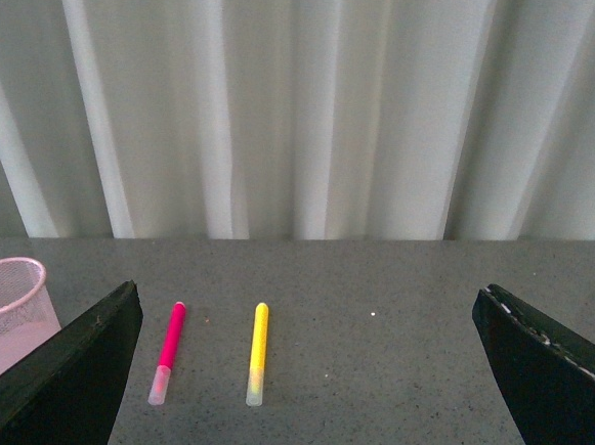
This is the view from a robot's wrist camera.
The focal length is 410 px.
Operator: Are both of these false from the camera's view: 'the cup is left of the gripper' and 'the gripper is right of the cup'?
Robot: no
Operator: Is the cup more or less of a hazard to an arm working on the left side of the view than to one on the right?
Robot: more
